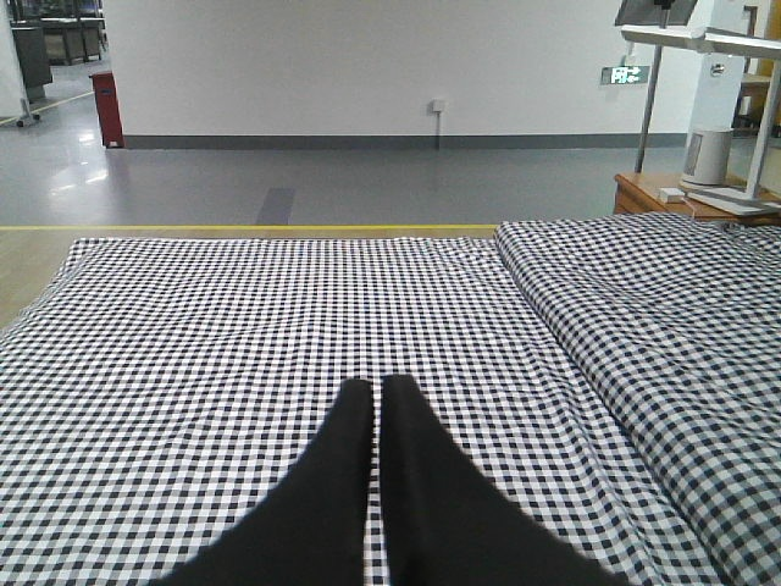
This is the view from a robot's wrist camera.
- What is the longest measurement of the white cylinder near 709,145? (in feet)
= 0.6
